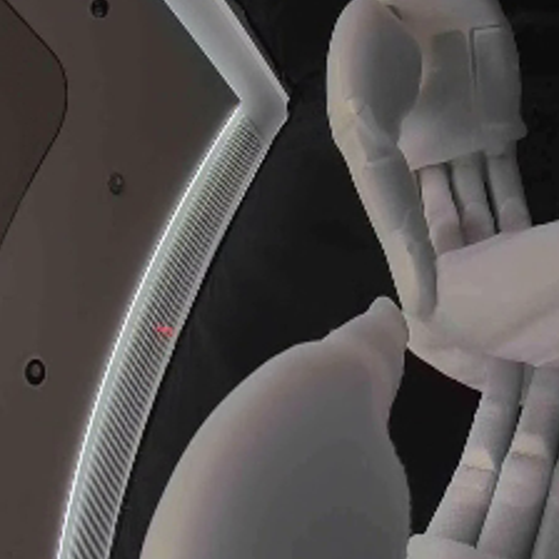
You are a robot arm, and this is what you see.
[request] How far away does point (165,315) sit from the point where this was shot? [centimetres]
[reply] 132.4 centimetres.
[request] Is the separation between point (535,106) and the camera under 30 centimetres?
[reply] no
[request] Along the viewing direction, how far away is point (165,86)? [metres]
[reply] I'd say 1.308 metres.
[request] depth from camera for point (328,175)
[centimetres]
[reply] The depth is 115.0 centimetres.
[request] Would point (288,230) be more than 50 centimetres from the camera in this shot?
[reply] yes
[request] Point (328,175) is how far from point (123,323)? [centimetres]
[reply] About 83.9 centimetres.
